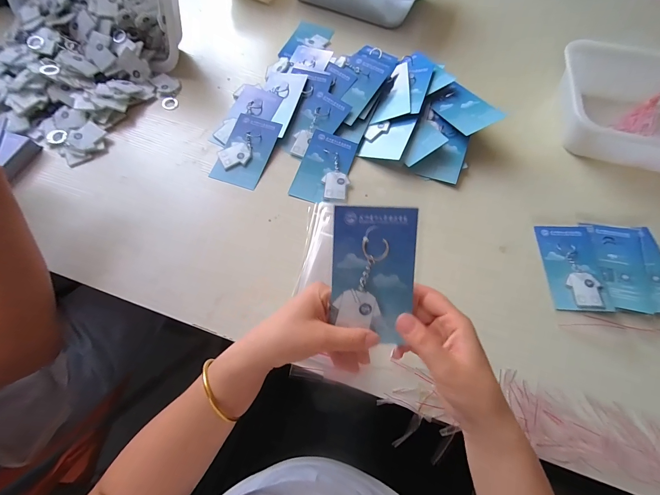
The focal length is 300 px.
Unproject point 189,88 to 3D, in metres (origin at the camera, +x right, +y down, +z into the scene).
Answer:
(-0.275, -0.312, 0.582)

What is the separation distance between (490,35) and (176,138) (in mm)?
756

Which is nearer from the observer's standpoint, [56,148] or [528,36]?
[56,148]

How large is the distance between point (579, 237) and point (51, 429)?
0.929m

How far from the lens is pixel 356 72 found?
1.813ft

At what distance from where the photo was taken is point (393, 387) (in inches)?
14.53

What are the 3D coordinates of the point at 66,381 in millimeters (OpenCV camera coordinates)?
(-466, 237, 526)

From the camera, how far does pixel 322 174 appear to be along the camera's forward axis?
1.619 feet

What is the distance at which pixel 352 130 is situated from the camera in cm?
52.9

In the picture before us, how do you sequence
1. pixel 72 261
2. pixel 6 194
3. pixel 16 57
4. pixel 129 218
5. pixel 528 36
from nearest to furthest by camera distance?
pixel 6 194, pixel 72 261, pixel 129 218, pixel 16 57, pixel 528 36

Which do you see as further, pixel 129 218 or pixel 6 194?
pixel 129 218

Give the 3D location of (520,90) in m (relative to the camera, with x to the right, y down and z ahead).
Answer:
(0.398, -0.327, 0.620)

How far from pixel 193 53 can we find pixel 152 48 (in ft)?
0.244

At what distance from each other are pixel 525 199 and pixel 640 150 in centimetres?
25.9

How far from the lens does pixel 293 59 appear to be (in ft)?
1.918

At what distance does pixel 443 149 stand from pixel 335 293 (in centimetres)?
36.5

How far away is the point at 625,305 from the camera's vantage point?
0.412 m

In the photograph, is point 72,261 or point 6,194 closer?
point 6,194

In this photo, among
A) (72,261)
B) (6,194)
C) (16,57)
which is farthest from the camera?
(16,57)

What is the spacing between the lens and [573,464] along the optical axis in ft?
1.079

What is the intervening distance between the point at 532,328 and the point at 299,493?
0.362 meters

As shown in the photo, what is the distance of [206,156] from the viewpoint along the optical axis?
50.6 centimetres

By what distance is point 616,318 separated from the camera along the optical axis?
1.371ft
